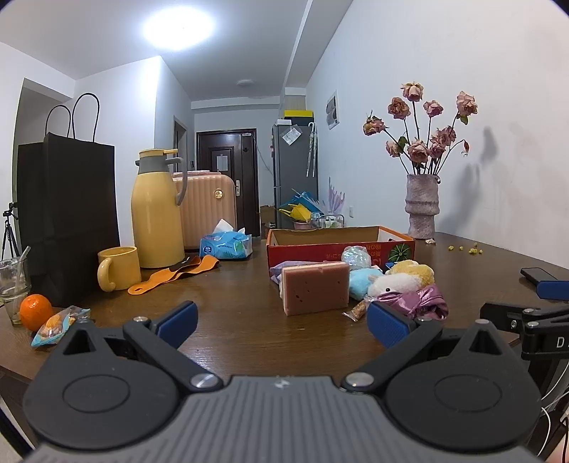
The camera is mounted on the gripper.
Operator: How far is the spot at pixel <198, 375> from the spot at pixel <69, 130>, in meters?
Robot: Approximately 3.880m
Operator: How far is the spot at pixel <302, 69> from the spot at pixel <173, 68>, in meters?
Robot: Approximately 1.775m
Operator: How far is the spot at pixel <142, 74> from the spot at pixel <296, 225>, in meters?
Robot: Approximately 2.738m
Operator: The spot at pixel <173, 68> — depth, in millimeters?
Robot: Approximately 2873mm
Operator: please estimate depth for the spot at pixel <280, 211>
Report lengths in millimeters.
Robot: Approximately 3233mm
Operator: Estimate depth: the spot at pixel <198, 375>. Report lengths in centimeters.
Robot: Approximately 6.1cm
